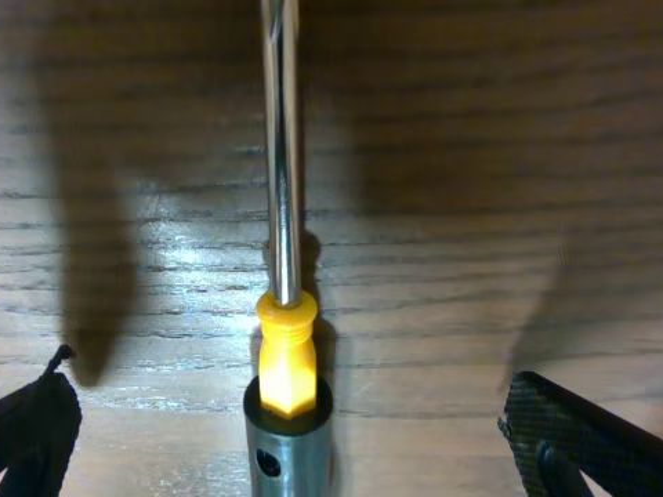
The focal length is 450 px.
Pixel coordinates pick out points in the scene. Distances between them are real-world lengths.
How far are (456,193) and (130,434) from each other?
3.72 inches

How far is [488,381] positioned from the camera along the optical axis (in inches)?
4.09

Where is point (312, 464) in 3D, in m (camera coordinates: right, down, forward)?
(-0.004, 0.043, 0.089)

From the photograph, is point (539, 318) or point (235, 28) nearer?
point (235, 28)

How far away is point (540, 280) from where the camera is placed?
9.0 centimetres

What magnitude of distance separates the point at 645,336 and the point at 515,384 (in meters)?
0.029

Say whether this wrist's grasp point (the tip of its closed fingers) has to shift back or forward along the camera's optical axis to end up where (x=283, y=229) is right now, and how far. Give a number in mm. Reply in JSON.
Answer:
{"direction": "back", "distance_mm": 21}

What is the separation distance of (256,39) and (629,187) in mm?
66

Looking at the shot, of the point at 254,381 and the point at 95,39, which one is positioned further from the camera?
the point at 254,381

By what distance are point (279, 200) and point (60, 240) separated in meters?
0.042

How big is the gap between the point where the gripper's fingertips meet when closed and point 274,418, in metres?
0.010

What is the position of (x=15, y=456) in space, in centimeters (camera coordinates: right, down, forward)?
(-5.3, 3.5, 7.0)

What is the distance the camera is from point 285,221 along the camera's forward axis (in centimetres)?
7.3

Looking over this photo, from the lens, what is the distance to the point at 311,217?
0.259 ft

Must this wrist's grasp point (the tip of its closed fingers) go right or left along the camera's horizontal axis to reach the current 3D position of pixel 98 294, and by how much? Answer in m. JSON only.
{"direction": "left", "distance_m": 0.036}

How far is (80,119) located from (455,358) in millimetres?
86

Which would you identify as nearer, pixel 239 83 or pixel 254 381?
pixel 239 83

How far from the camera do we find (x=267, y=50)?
0.063 metres

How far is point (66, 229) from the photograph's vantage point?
7.6 centimetres

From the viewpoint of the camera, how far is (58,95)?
0.065 meters

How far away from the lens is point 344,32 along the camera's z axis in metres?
0.064

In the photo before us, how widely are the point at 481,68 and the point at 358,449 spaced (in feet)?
0.301

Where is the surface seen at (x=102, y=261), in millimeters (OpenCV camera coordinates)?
(-43, 2, 80)

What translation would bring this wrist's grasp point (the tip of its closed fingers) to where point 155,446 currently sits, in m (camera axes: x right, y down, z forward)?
(-0.035, 0.016, 0.016)

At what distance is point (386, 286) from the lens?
8.8 cm
